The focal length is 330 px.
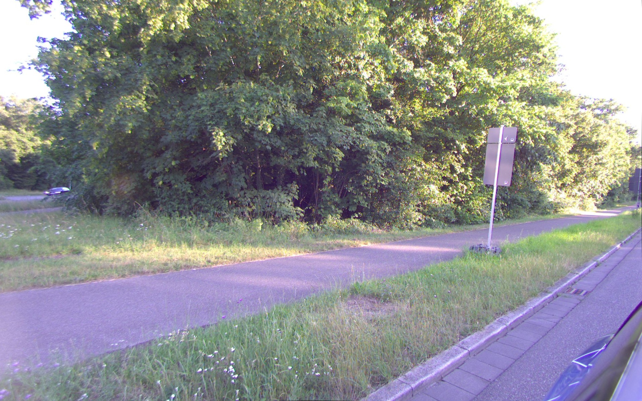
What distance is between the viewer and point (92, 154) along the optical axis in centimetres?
975

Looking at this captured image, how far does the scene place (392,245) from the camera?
8830mm

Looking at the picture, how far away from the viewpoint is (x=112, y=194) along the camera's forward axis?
11856 millimetres

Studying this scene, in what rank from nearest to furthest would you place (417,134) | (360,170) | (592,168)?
(360,170)
(417,134)
(592,168)

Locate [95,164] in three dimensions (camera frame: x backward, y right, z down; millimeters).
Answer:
(-9851, -6580, -909)

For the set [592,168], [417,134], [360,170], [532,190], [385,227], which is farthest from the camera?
[592,168]

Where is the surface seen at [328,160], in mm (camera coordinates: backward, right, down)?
(-11149, 395, -1155)

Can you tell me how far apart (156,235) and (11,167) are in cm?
8216

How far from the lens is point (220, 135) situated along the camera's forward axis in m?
8.02

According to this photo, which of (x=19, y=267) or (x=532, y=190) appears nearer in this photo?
(x=19, y=267)

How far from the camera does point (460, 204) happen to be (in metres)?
15.3

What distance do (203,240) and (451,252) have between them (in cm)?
599

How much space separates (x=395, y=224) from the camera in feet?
40.3

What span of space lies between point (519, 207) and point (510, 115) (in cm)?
851

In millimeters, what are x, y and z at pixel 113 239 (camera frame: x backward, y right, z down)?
(-7647, -4679, 959)

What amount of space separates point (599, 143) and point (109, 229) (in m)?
37.4

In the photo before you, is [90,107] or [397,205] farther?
[397,205]

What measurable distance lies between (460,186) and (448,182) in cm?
146

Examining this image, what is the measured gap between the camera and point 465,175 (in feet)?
51.3

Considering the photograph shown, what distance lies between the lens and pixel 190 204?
10281 mm

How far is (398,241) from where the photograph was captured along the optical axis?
9.49 m

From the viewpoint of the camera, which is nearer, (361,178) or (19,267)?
(19,267)

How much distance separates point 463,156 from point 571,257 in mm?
8441
